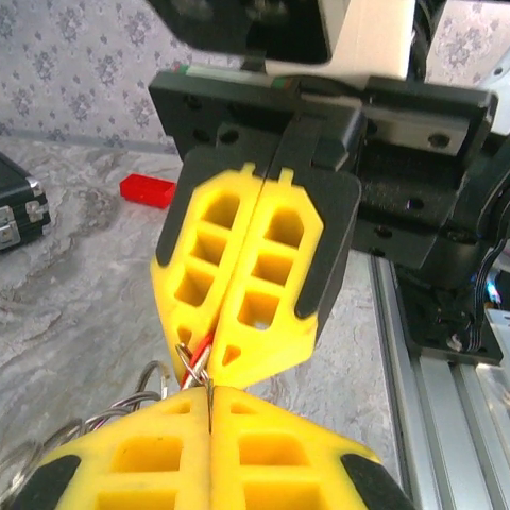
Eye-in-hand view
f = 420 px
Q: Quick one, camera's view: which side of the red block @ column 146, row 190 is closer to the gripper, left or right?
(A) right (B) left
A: (A)
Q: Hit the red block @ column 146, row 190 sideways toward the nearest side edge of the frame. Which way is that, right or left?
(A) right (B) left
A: (B)
